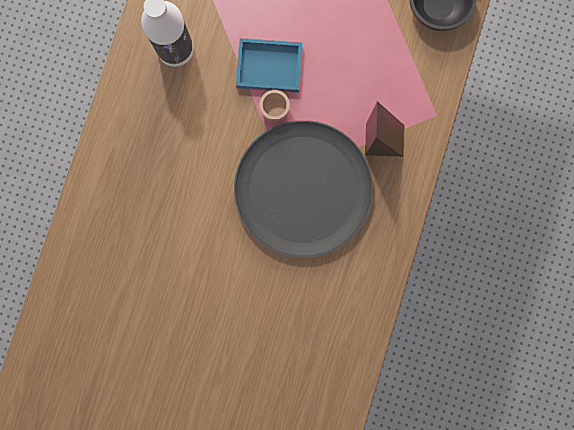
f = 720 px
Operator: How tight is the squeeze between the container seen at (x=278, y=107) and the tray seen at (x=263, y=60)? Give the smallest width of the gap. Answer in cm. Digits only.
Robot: 0.8
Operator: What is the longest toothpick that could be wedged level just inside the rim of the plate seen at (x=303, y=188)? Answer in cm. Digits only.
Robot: 21.3
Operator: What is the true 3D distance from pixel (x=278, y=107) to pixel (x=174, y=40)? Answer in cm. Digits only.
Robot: 19.8
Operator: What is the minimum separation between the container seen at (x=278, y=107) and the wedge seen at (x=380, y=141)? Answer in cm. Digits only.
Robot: 12.4
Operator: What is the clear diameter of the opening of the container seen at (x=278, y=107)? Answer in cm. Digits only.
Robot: 3.8
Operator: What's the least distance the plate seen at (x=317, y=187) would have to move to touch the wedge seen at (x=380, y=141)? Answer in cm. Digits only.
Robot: 0.5
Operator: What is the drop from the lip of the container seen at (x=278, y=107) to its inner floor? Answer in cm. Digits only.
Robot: 2.5
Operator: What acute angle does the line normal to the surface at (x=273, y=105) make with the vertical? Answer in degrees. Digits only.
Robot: 1
